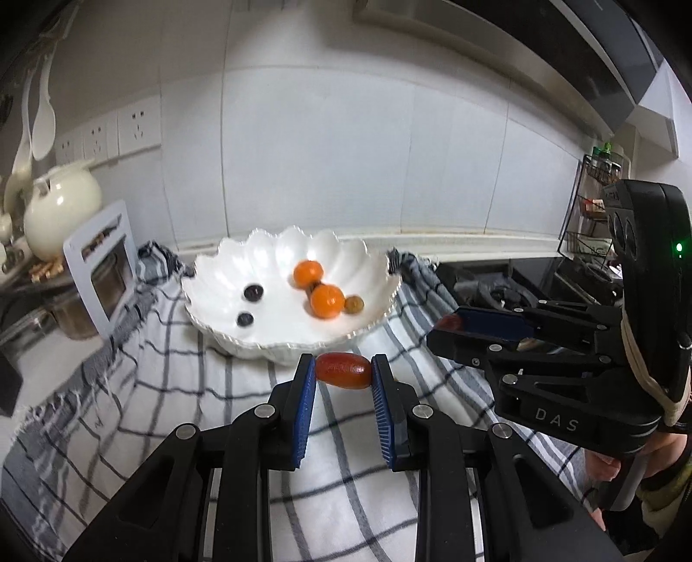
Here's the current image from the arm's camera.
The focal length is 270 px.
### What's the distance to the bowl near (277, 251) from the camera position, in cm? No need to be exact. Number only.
44

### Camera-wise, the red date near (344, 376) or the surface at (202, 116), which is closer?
red date near (344, 376)

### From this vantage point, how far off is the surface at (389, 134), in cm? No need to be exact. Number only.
41

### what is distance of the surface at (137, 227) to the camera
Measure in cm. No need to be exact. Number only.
37

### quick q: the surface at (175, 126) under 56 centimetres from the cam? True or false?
True.

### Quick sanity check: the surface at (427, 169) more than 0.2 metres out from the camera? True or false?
True.

